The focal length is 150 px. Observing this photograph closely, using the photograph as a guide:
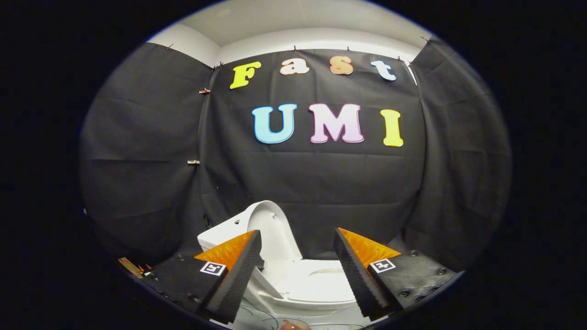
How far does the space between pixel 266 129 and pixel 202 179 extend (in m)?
0.68

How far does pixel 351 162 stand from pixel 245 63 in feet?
4.91

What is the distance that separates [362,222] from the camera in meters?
0.88

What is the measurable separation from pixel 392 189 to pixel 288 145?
2.484 feet

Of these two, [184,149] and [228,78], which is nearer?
[184,149]

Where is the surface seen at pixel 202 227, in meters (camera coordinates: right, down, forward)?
(-0.818, 0.555, 1.018)

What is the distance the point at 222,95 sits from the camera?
1.06 metres

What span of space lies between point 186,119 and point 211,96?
1.231ft

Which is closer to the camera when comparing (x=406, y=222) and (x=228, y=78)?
(x=406, y=222)

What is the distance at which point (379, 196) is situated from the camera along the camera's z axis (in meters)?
0.85

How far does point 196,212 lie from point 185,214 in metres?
0.11

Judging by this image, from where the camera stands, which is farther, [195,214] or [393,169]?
[195,214]

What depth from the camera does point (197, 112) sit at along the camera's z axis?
102.6 centimetres

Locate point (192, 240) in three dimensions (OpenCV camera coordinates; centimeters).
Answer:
(-88.8, 66.9, 90.3)

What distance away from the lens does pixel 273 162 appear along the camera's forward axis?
950 millimetres

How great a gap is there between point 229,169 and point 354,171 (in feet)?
2.79

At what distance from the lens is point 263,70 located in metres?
1.02

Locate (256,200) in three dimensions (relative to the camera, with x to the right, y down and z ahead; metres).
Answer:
(-0.280, 0.226, 0.970)

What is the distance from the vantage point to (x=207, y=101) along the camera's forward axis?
3.565 ft

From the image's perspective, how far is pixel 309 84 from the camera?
945mm

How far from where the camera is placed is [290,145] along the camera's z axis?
36.92 inches
